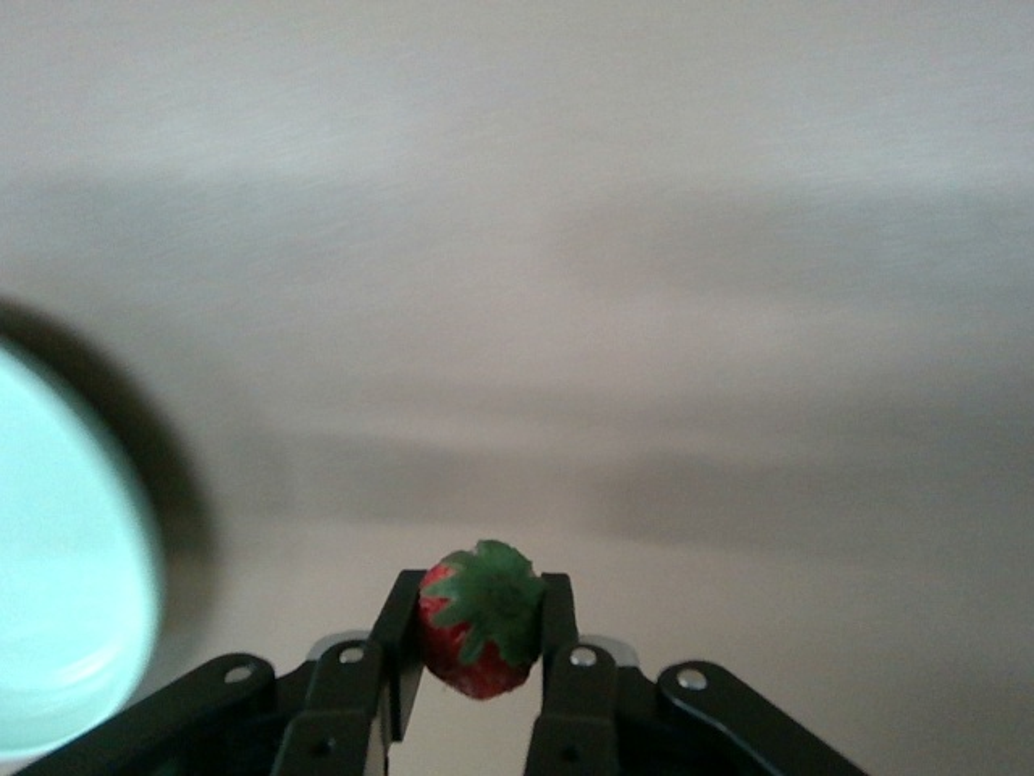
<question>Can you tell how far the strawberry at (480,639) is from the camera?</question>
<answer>13.0 centimetres.</answer>
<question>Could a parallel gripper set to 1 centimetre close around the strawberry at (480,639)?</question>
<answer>no</answer>
